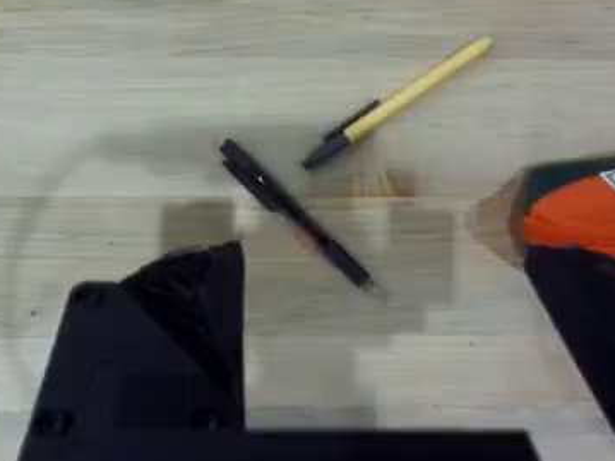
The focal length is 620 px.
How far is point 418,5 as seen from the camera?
412 mm

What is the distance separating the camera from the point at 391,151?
1.364 feet

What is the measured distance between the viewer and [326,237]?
0.411 meters

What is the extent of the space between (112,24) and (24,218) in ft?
0.448

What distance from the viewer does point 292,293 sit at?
41.2 cm

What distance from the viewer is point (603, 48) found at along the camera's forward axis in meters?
0.431

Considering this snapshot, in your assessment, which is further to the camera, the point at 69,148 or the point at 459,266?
the point at 459,266

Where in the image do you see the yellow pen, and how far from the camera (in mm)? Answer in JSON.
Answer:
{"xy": [401, 103], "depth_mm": 408}

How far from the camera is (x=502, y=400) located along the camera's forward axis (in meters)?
0.436

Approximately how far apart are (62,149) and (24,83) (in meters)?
0.049

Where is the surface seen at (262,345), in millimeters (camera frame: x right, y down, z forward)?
(-30, 75, 410)

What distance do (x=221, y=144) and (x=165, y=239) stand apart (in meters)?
0.071

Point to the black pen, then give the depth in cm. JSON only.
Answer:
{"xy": [293, 215], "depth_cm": 40.8}

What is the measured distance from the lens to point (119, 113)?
0.390 metres

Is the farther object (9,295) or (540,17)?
(540,17)

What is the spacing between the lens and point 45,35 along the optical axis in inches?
14.98

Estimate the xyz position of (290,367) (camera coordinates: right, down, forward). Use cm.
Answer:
(-1.2, 9.0, 41.4)

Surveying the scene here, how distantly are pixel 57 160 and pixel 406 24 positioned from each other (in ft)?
0.798
